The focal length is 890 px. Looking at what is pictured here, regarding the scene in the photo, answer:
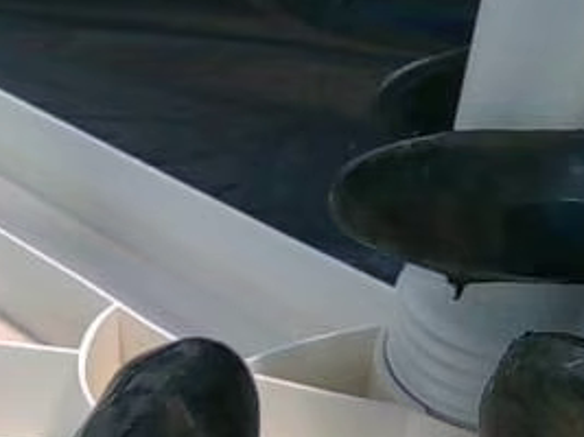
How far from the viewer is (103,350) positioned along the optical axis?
0.189 m

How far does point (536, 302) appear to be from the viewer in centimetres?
16.9

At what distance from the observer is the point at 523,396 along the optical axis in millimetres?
88

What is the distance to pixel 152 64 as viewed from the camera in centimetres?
38.9

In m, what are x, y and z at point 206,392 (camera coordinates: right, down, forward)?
(-0.008, 0.017, 0.087)

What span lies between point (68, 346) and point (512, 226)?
12.0 centimetres

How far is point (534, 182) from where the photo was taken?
145 mm

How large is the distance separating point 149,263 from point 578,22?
0.495 ft

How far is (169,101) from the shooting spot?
360 mm

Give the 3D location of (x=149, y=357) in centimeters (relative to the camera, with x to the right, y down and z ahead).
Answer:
(-1.4, 1.4, 9.1)

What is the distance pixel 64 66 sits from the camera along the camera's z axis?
0.385 metres

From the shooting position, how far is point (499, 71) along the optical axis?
6.32 inches

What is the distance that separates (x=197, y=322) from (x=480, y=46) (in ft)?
0.369

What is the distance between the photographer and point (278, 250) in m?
0.228

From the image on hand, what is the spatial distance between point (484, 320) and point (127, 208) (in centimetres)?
12.8

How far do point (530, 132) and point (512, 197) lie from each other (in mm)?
14

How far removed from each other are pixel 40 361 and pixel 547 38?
0.115 metres

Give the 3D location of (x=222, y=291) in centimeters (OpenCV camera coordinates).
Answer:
(-1.9, 2.0, 24.8)
